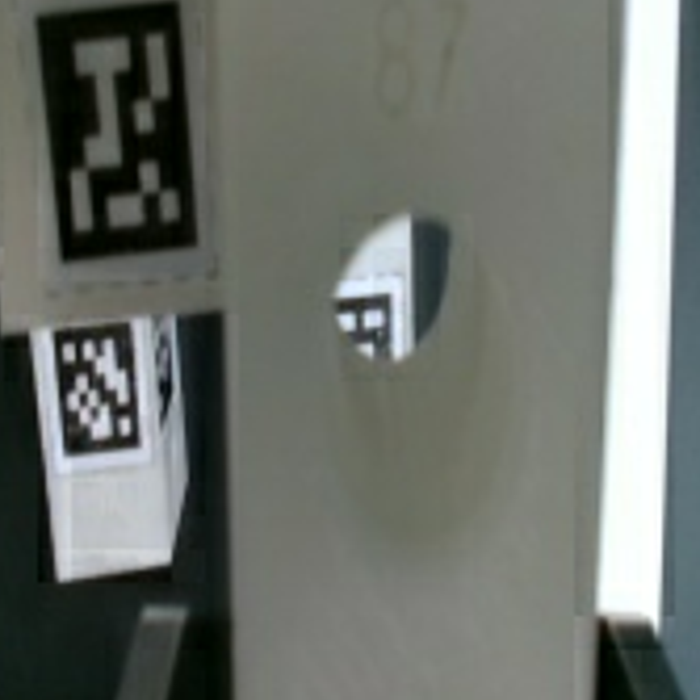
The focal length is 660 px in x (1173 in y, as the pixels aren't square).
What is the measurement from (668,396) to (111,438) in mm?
168

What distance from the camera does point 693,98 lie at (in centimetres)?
19.6

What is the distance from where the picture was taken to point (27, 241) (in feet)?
0.299

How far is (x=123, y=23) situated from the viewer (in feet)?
0.282

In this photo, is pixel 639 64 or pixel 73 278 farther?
pixel 639 64

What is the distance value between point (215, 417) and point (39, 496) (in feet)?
0.189

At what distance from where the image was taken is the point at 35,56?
8.7cm

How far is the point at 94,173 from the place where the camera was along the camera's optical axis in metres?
0.090

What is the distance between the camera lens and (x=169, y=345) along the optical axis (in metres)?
0.191

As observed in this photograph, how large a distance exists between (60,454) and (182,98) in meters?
0.105

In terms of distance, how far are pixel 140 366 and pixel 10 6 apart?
0.295 feet

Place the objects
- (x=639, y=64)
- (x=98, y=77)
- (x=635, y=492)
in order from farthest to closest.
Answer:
(x=635, y=492) > (x=639, y=64) > (x=98, y=77)

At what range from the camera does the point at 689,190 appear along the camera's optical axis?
0.201 m

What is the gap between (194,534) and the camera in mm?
214

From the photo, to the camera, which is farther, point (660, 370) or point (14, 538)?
point (14, 538)

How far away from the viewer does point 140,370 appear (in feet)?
0.561

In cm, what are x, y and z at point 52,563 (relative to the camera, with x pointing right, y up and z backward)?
(-9.6, -3.9, -21.5)

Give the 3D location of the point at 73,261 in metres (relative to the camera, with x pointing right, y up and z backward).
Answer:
(-0.038, 0.007, -0.092)

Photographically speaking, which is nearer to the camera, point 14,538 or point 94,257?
point 94,257

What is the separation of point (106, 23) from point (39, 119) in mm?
12

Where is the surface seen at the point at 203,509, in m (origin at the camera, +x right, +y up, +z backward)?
(-0.047, -0.029, -0.213)

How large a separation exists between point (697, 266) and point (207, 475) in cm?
15.7

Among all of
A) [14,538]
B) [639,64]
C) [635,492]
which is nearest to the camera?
[639,64]
